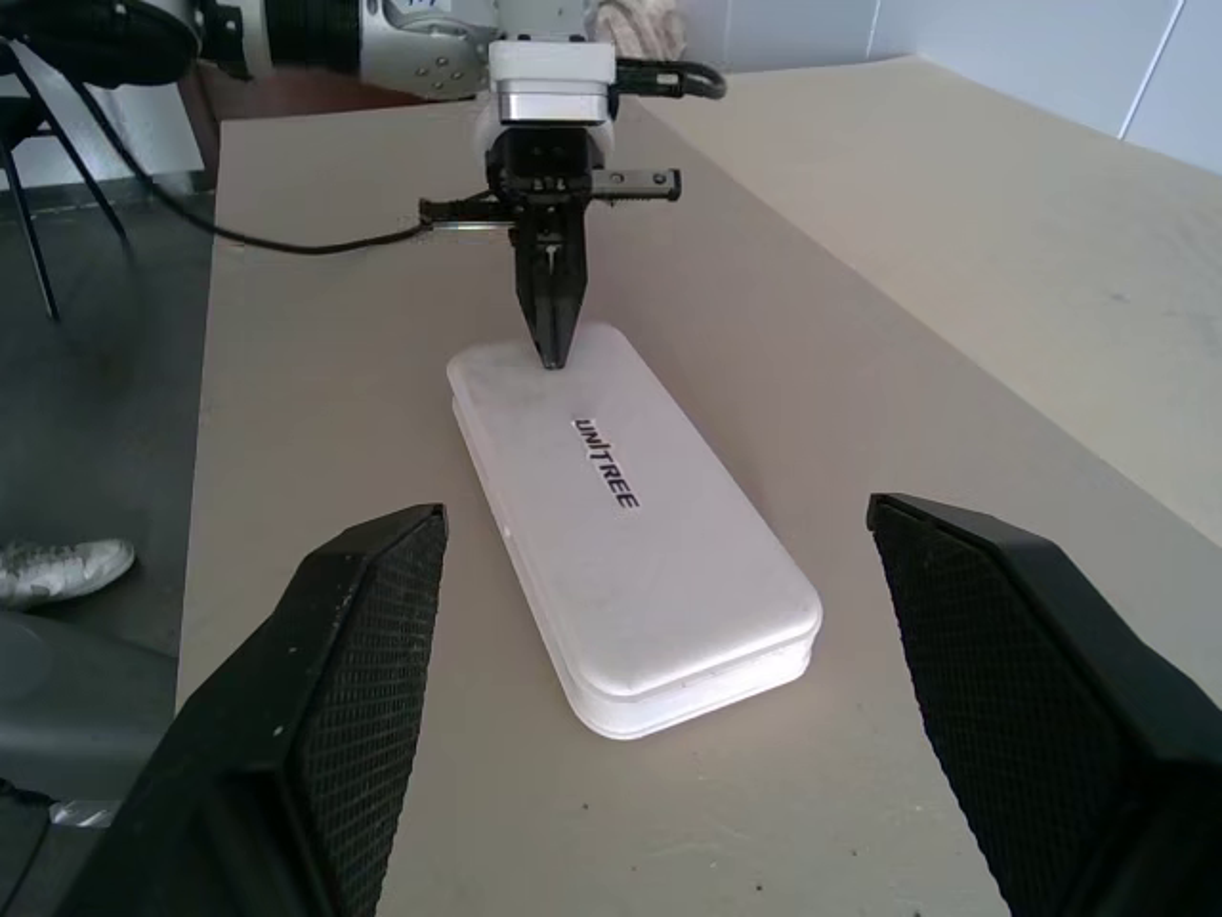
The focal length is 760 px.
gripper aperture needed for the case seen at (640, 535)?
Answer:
0.090 meters
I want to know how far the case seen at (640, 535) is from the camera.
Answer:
0.271 meters
